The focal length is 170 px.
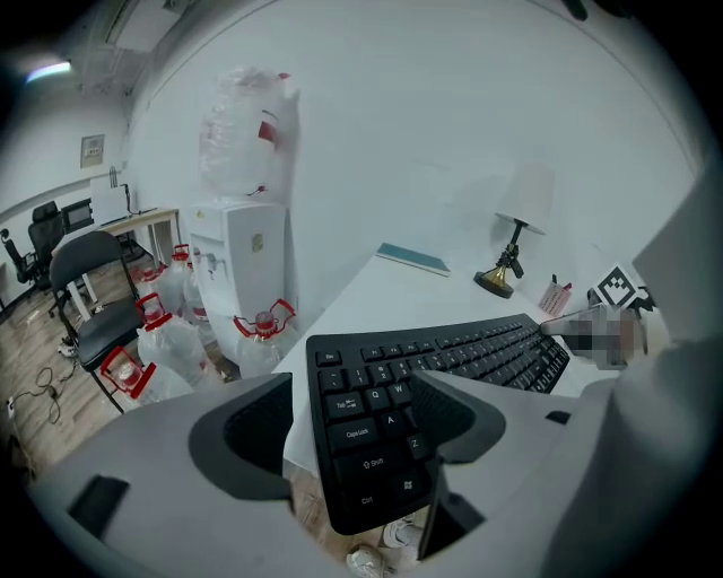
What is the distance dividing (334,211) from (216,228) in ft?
1.333

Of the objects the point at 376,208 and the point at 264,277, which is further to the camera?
the point at 264,277

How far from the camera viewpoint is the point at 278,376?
0.079 meters

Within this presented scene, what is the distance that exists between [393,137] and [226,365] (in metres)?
1.369

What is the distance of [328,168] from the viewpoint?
0.536 m

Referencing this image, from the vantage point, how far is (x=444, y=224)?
0.515m

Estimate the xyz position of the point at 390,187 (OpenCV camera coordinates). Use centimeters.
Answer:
(9.7, -33.6, 51.3)

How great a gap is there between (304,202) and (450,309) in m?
0.632

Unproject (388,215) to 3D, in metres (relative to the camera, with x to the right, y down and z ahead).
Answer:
(0.093, -0.254, 0.554)

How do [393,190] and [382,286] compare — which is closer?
[382,286]

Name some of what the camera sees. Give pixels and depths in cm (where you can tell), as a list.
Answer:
- flat black plastic keyboard (451, 352)
- white tabletop (395, 295): 29.8 cm

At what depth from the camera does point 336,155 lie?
1.664 ft

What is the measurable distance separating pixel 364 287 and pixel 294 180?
58.2 centimetres

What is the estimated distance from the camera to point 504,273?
1.401 ft

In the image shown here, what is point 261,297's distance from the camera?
0.646m

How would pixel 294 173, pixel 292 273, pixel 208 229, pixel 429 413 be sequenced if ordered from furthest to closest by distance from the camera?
pixel 292 273 > pixel 294 173 > pixel 208 229 > pixel 429 413

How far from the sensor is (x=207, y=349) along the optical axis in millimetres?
846

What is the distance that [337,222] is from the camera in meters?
0.615
